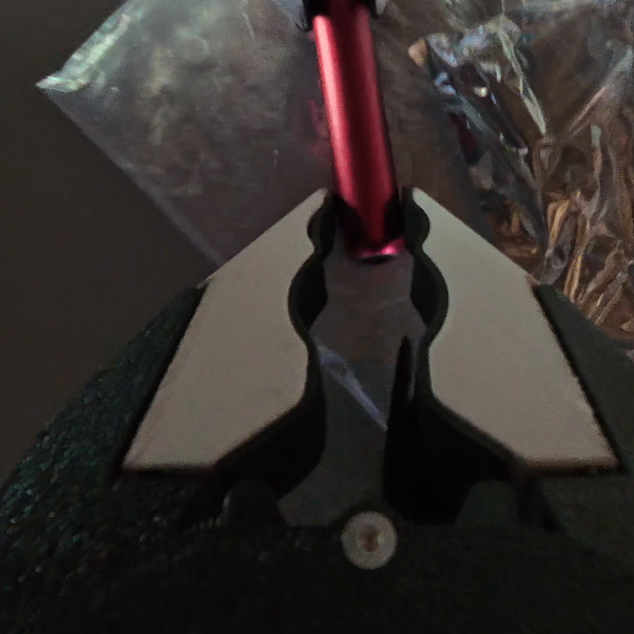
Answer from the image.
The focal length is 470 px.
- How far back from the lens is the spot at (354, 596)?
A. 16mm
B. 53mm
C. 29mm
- B
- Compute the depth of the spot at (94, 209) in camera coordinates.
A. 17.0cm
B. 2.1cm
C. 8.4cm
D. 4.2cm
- A
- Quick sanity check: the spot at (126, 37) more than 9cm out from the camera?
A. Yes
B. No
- A
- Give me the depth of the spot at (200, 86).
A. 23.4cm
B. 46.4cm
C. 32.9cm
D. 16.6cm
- D
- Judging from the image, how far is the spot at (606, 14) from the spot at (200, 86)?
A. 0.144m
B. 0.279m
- A
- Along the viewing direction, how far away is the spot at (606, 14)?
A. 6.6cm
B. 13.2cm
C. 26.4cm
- B
